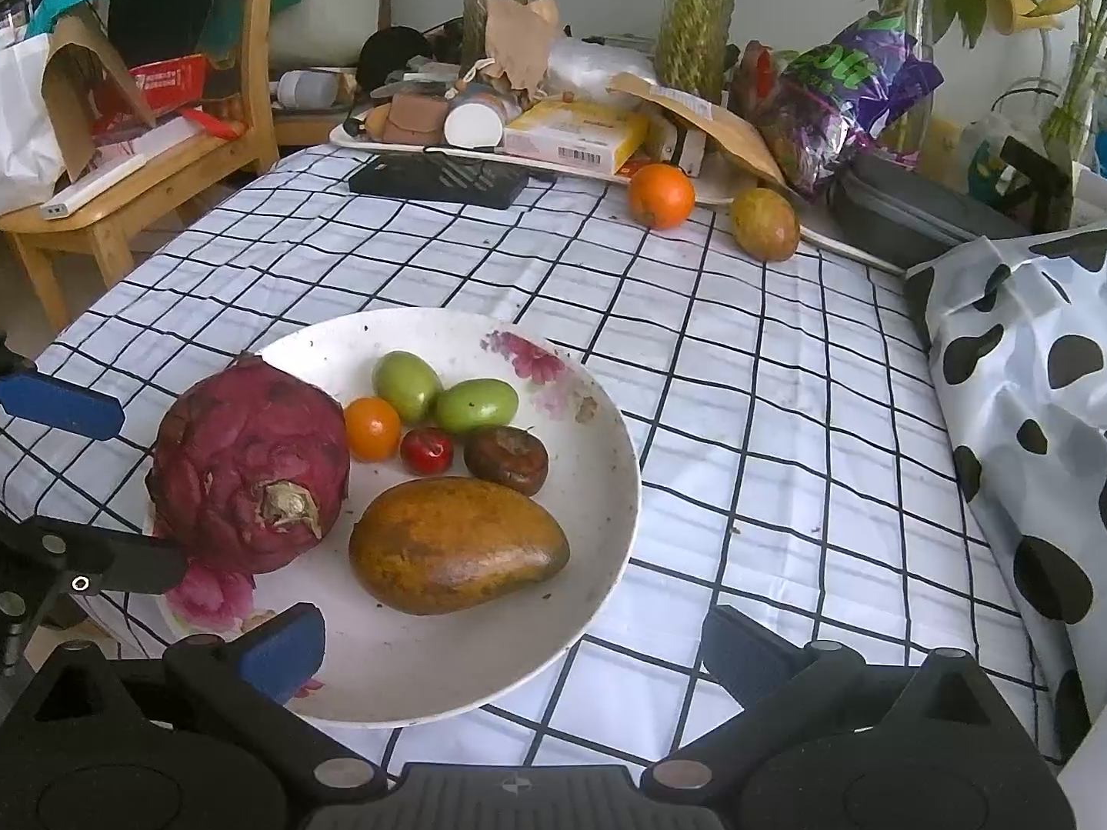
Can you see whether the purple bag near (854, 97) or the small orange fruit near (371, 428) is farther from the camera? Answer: purple bag
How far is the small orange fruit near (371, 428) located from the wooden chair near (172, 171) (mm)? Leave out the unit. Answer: 739
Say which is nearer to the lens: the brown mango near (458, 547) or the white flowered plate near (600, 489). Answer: brown mango
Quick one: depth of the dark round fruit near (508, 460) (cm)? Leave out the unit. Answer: 23.2
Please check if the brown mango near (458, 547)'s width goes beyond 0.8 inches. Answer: yes
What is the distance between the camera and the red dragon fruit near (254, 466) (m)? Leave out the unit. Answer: 0.175
